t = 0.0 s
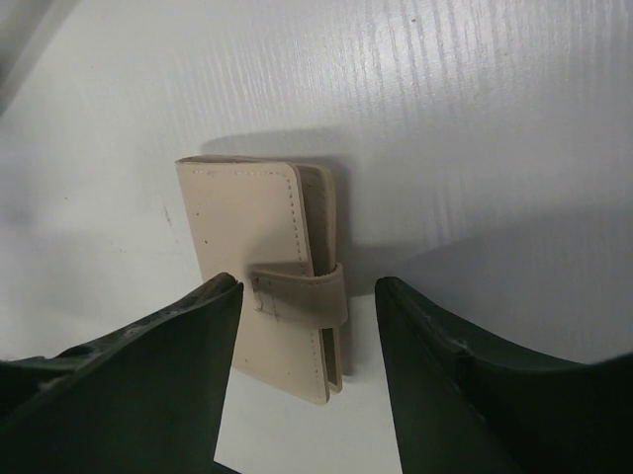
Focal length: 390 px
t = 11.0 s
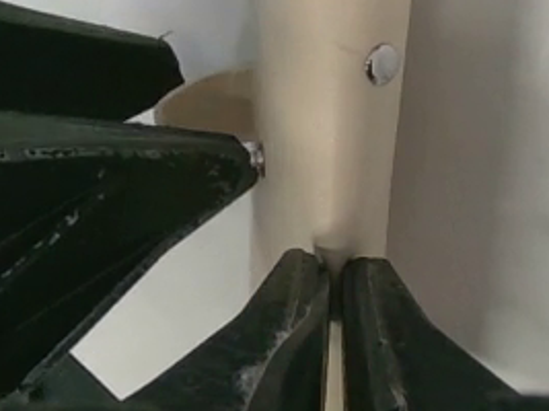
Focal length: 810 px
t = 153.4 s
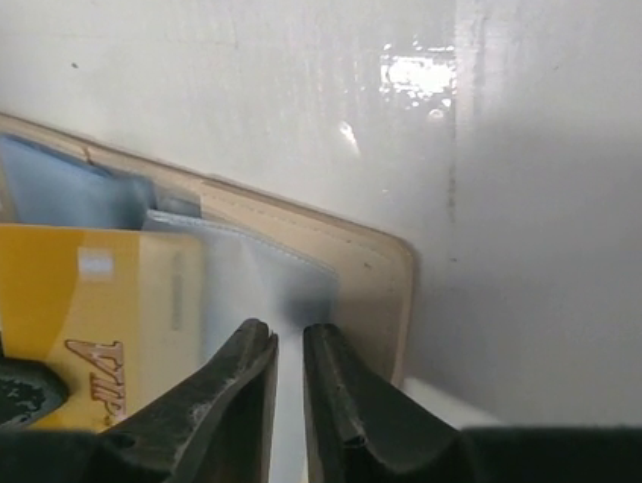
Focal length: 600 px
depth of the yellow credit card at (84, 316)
~16.2cm.

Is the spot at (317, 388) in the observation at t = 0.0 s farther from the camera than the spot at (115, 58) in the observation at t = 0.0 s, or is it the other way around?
The spot at (115, 58) in the observation at t = 0.0 s.

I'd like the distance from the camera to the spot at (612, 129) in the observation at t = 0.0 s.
~10.7cm.

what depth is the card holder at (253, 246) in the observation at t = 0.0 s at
~15.6cm.

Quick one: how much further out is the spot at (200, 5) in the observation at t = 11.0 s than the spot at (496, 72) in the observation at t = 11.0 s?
~7.2cm.

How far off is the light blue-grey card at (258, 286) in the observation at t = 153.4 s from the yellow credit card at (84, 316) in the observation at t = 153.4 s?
~5.0cm.

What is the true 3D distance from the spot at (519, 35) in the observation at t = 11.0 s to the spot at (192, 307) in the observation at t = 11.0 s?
~17.5cm.

